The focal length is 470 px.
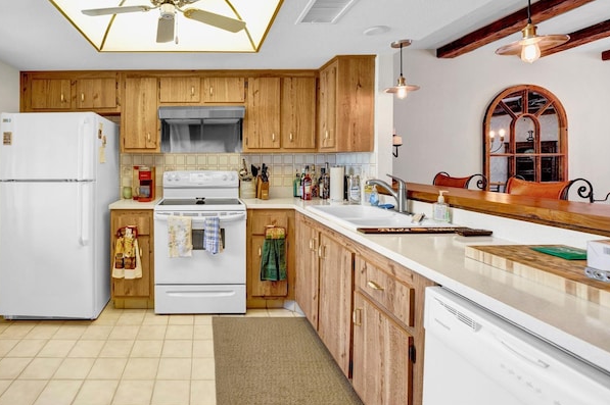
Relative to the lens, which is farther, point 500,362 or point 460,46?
point 460,46

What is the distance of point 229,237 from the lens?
12.5 ft

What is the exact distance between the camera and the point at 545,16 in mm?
4020

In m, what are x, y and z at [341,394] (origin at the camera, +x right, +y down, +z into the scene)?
(0.20, 1.02, 2.48)

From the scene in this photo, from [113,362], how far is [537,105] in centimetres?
594

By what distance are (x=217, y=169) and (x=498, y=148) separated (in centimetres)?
377

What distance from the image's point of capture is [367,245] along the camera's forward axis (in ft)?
6.64

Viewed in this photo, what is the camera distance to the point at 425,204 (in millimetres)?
2780

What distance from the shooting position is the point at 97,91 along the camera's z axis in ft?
13.9

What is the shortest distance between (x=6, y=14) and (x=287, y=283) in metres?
2.68

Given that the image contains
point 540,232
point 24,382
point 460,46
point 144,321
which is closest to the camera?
point 540,232

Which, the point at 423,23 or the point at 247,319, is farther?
the point at 247,319

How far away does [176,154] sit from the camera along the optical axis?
4.58 m

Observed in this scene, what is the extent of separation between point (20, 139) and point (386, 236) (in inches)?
117

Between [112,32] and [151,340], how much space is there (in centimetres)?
223

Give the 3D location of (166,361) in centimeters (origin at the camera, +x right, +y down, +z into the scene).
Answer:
(-87, 99, 294)

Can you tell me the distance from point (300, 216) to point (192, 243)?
0.90 m

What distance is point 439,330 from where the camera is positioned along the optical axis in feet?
4.27

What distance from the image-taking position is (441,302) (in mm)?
1297

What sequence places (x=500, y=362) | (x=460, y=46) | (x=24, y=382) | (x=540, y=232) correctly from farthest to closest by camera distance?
1. (x=460, y=46)
2. (x=24, y=382)
3. (x=540, y=232)
4. (x=500, y=362)

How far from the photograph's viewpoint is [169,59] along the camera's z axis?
12.5 feet

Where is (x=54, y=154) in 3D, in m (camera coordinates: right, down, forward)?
(-1.89, -0.36, 3.57)

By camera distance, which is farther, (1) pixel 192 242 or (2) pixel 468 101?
(2) pixel 468 101
